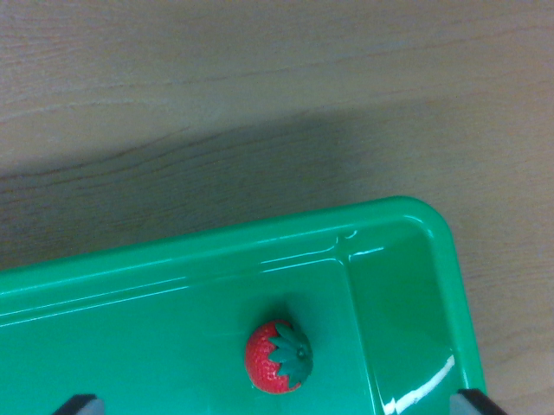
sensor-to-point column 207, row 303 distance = 0.369 m.
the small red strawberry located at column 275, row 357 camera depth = 0.329 m.
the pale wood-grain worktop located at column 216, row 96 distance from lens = 0.378 m.
